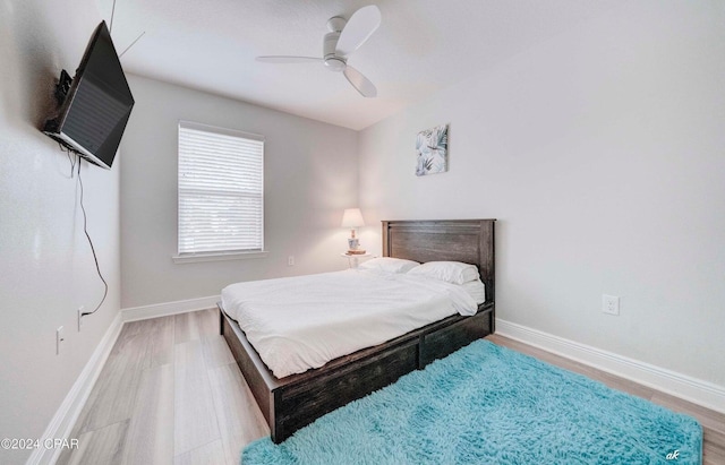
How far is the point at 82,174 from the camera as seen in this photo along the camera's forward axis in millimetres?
1713

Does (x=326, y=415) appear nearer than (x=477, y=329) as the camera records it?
Yes

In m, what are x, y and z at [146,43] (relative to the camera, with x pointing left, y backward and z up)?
(1.85, -2.30, 1.62)

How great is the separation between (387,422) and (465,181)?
2.35m

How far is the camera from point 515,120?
8.06 feet

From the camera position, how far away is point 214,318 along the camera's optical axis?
2.95 meters

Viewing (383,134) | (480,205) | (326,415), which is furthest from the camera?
(383,134)

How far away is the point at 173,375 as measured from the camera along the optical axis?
1.86 m

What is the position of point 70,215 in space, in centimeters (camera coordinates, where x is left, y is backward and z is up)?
(167, -154, 10)

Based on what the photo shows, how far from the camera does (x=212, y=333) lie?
2557 mm

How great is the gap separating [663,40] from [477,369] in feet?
8.10

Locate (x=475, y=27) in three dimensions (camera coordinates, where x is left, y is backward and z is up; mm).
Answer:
(-872, -2076, 1586)

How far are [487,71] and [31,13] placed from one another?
3.12 meters

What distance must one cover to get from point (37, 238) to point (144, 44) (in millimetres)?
2062

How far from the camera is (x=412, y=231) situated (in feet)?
11.1

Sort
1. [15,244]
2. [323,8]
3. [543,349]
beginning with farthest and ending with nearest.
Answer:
[543,349], [323,8], [15,244]

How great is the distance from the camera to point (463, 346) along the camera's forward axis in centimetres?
228

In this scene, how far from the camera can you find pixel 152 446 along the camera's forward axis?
1277 mm

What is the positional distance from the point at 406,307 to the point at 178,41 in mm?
2866

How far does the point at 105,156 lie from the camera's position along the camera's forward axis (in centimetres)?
162

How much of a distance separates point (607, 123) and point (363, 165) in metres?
3.04

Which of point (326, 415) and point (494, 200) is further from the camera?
point (494, 200)

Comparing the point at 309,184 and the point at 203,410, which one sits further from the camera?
the point at 309,184
